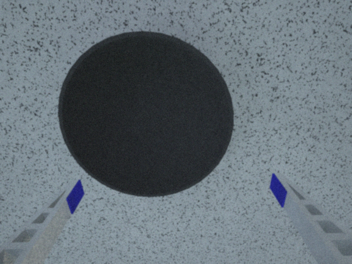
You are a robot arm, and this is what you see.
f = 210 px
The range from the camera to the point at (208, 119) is 197 millimeters.
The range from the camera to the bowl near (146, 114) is 214 millimeters.
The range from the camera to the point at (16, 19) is 183 millimeters.
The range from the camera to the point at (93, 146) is 192 millimeters.
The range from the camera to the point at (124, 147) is 214 millimeters.
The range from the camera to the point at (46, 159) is 235 millimeters.
